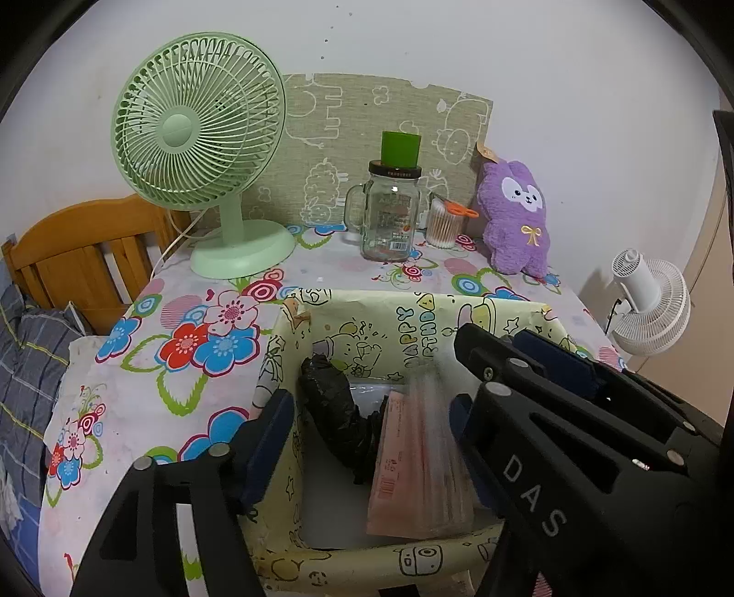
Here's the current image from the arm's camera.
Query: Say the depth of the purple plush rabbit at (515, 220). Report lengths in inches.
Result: 15.5 in
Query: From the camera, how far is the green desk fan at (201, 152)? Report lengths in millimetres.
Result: 210 mm
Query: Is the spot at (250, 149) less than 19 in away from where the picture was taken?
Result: yes
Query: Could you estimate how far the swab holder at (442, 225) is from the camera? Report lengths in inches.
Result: 17.5 in
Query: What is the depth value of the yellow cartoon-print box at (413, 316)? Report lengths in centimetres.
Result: 18.5 cm
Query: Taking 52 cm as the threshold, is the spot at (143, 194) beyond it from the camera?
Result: no
